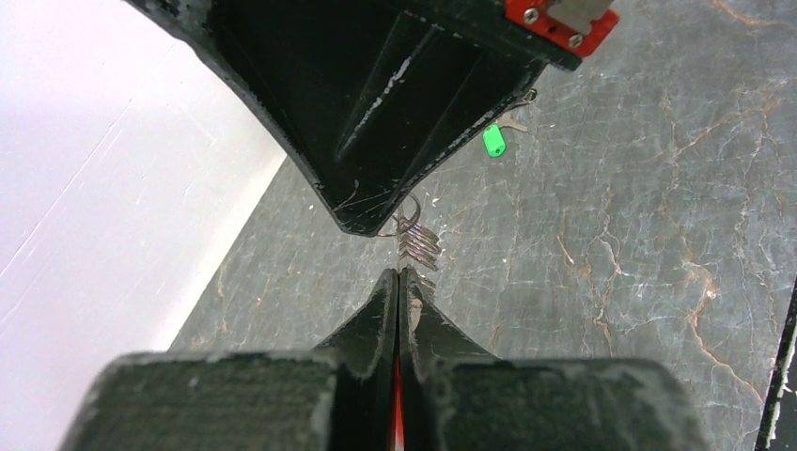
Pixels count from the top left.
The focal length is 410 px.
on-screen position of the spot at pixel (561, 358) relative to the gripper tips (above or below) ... below
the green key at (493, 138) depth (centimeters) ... 49.0
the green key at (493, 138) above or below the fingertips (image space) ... above
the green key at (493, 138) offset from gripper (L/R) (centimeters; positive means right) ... 11.1
